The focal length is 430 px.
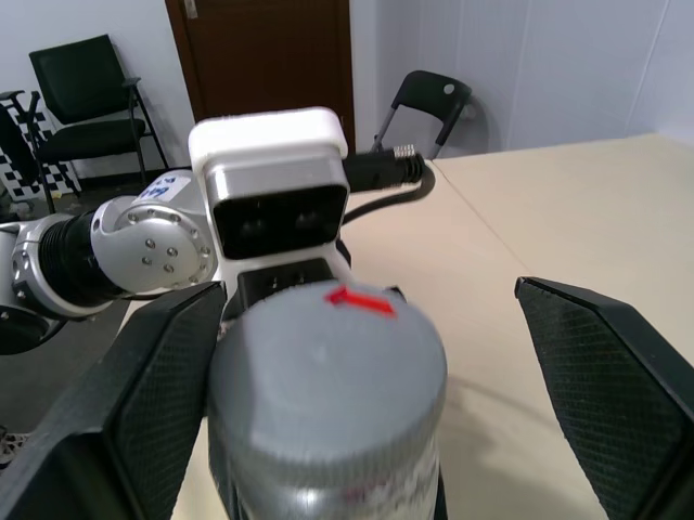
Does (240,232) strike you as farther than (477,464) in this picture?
No

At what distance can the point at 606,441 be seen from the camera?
0.070 meters

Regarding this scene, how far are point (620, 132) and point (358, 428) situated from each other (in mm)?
930

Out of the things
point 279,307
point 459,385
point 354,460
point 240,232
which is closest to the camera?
point 354,460

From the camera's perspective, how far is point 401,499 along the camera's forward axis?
7.9 cm

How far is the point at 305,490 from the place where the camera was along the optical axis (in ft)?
0.230

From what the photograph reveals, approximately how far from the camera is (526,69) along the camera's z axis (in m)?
1.005

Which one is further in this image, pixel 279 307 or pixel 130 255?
pixel 130 255

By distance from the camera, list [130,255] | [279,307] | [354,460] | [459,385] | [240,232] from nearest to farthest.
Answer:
[354,460]
[279,307]
[240,232]
[130,255]
[459,385]

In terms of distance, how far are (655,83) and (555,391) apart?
33.97 inches

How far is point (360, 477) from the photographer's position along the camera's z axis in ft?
0.228

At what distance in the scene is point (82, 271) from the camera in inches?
9.42

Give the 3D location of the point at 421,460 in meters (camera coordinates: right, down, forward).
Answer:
(0.015, 0.038, 0.079)

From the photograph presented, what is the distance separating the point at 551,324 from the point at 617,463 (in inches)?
1.10

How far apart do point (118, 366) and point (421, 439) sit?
0.051 metres

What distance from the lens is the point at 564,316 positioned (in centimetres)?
8.2

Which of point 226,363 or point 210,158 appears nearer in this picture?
point 226,363

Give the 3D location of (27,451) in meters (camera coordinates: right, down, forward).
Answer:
(-0.038, 0.023, 0.051)

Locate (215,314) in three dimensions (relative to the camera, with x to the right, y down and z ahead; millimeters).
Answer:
(-25, 11, 87)

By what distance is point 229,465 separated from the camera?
0.080 metres

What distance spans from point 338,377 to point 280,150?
73 millimetres

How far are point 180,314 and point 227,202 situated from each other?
0.178 ft

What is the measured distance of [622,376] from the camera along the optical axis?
0.066 metres
